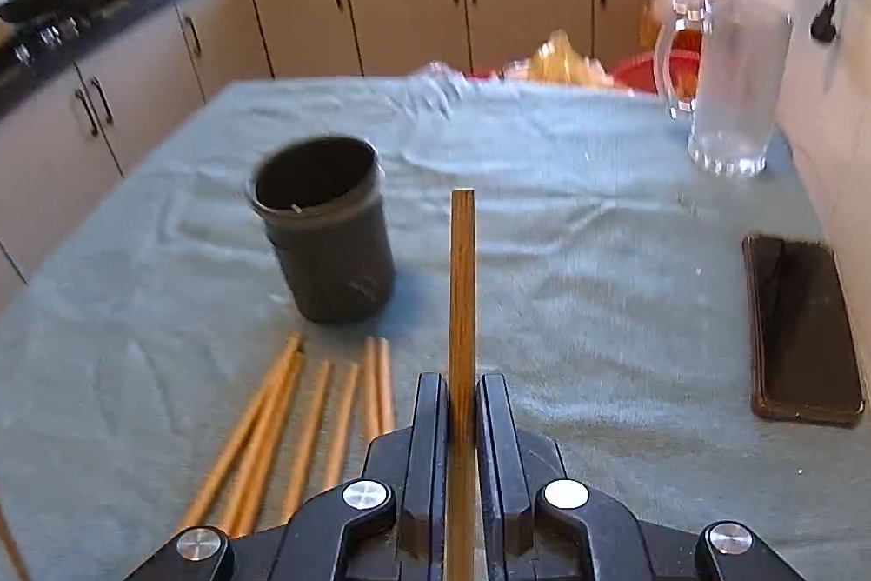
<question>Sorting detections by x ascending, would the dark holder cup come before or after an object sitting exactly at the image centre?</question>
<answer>before</answer>
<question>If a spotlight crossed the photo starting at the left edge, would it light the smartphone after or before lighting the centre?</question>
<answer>after</answer>
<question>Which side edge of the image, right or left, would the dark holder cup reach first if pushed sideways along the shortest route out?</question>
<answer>left</answer>
